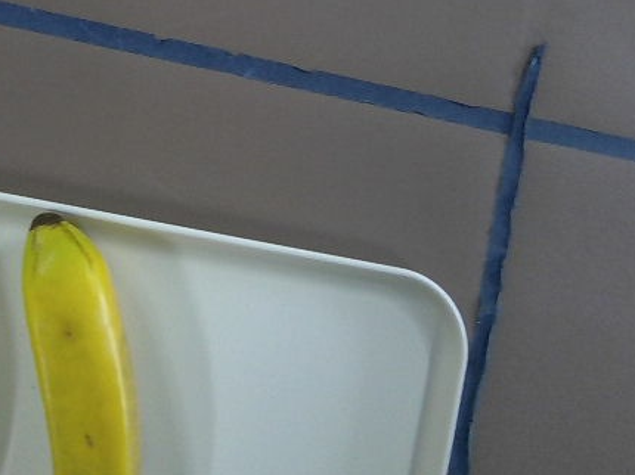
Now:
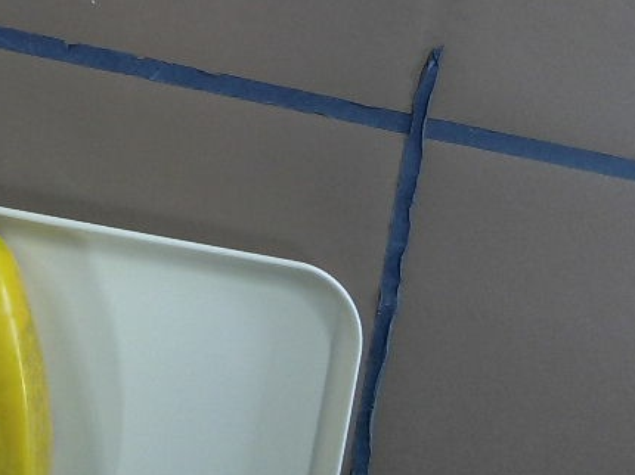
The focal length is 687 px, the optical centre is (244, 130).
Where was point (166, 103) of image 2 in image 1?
[259, 102]
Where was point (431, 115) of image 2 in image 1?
[534, 115]
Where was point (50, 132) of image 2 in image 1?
[139, 130]
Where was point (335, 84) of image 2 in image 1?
[434, 83]
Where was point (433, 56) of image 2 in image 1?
[535, 54]
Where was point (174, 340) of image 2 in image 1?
[269, 350]
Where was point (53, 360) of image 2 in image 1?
[143, 371]
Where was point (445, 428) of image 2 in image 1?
[546, 443]
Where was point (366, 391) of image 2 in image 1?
[466, 405]
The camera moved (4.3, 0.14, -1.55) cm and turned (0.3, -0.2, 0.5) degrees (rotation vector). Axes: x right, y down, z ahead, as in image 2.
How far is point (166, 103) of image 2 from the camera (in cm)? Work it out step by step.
Match in image 1: (259, 102)
Lens distortion: small
Corrected for the turn = (259, 102) rotated by (-0.3, 0.2, -0.5) degrees = (261, 105)
Parallax in x = 261 - 166 = 95 px
Pixels from centre = 261 - 244 = 17 px
Depth = (focal length * move right - pixels from centre * move ahead) / parallax = (687 * 4.3 - 17 * (-1.55)) / 95 = (2954.1 - (-26.35)) / 95 = 2980.45 / 95 = 31.4 cm
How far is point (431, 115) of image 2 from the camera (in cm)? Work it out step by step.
Match in image 1: (534, 115)
Lens distortion: small
Corrected for the turn = (534, 115) rotated by (-0.3, 0.2, -0.5) degrees = (537, 116)
Parallax in x = 537 - 431 = 106 px
Pixels from centre = 537 - 244 = 293 px
Depth = (focal length * move right - pixels from centre * move ahead) / parallax = (687 * 4.3 - 293 * (-1.55)) / 106 = (2954.1 - (-454.15)) / 106 = 3408.25 / 106 = 32.2 cm
